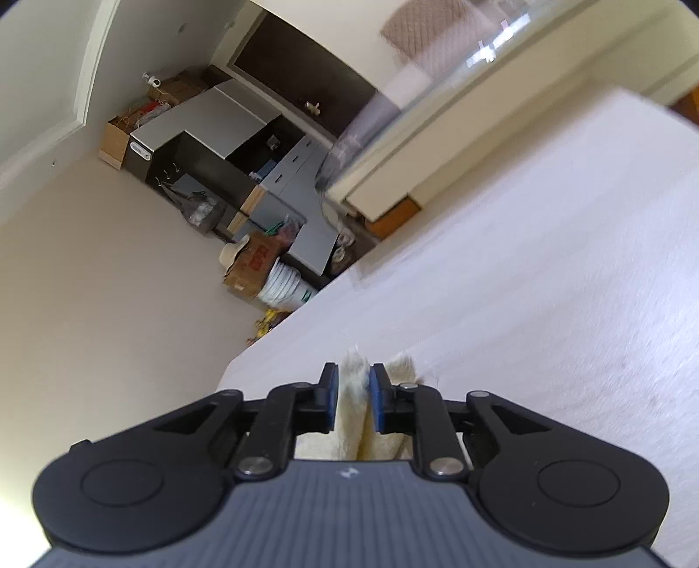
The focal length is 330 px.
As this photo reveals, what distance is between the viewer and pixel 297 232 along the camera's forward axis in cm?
233.7

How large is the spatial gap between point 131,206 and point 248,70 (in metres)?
1.941

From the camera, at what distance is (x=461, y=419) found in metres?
0.080

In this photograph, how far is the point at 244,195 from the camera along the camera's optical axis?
93.47 inches

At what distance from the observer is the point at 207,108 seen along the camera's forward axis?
2252mm

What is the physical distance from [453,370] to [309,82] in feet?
11.099

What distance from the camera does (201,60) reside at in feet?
7.574

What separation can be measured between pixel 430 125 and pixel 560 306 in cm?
18.0

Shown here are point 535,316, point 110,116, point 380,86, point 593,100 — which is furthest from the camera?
point 110,116

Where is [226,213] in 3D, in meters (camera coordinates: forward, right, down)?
(2.376, -0.967, -0.653)

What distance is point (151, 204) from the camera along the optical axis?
1.998m

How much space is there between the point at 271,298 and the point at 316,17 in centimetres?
170.4

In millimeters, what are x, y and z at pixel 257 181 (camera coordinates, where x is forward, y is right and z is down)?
(2324, -710, -879)

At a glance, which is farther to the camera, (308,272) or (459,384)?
(308,272)

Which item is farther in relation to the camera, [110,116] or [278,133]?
[278,133]

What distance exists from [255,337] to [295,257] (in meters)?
0.624

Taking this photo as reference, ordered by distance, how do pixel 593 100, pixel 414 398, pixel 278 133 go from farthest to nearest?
pixel 278 133 → pixel 593 100 → pixel 414 398

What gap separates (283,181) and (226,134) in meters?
0.639

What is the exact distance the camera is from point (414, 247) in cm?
26.6

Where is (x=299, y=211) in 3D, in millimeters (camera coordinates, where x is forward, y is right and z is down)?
(2428, -389, -652)

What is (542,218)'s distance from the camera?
153mm

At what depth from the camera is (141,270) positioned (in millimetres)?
1787

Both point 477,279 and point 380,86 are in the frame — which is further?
point 380,86
